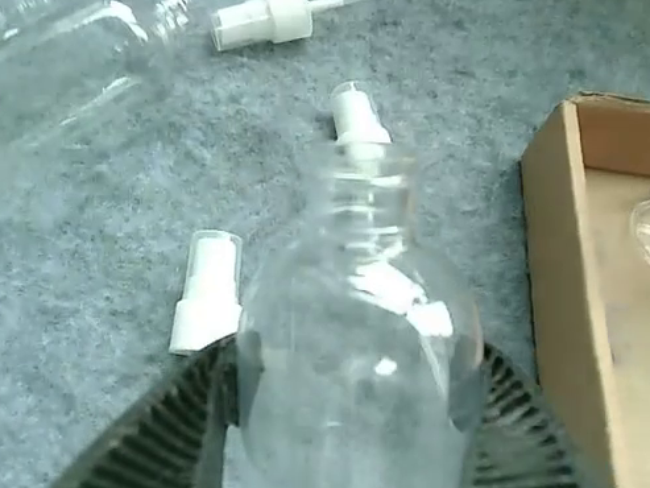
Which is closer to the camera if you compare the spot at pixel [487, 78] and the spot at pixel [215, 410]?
spot at pixel [215, 410]
